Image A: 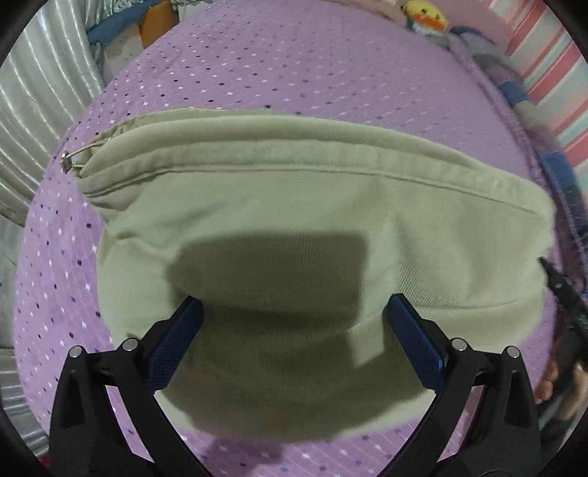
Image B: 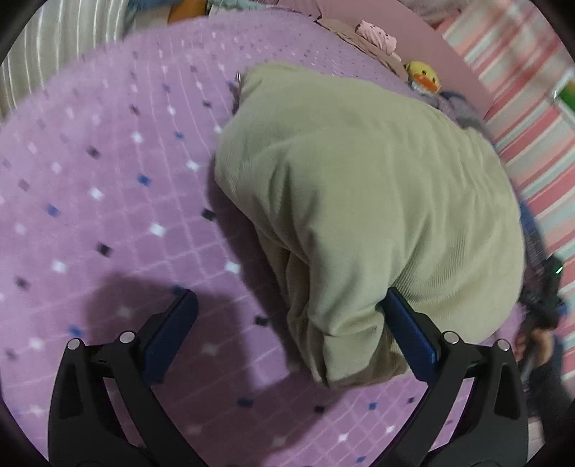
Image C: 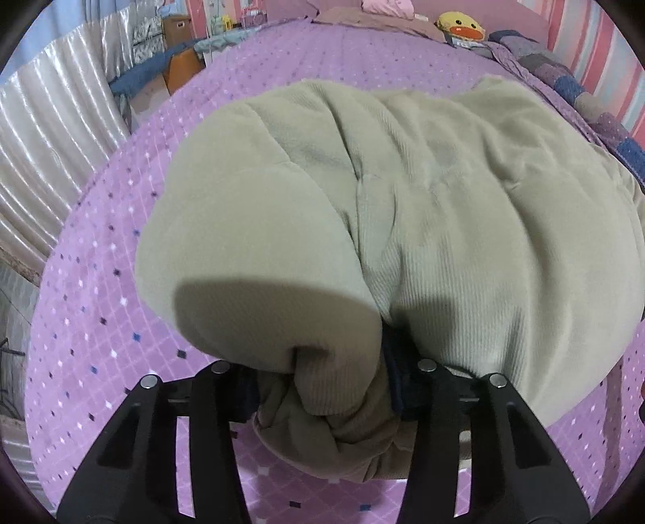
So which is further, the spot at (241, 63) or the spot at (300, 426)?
the spot at (241, 63)
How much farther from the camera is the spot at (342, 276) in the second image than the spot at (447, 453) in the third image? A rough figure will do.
4 cm
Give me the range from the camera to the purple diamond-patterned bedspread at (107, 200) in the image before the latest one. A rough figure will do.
roughly 10 cm
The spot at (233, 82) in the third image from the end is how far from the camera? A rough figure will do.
roughly 36 cm
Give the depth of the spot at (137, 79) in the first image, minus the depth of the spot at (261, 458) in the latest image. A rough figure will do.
20 cm
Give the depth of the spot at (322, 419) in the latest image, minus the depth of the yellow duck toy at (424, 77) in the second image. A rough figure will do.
-100 cm
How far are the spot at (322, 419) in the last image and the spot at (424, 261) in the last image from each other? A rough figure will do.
roughly 8 cm
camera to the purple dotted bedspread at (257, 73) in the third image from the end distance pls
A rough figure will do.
roughly 38 cm
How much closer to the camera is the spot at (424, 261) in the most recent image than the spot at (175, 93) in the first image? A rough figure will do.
23 cm
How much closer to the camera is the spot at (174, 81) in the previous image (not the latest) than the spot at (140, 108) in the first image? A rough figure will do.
14 cm
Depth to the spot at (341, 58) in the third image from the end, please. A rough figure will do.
roughly 46 cm
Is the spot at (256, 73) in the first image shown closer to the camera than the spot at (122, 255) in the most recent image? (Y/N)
N
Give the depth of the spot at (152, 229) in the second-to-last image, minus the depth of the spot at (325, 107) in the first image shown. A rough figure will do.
-26 cm
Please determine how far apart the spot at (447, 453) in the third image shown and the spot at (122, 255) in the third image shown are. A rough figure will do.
roughly 32 cm
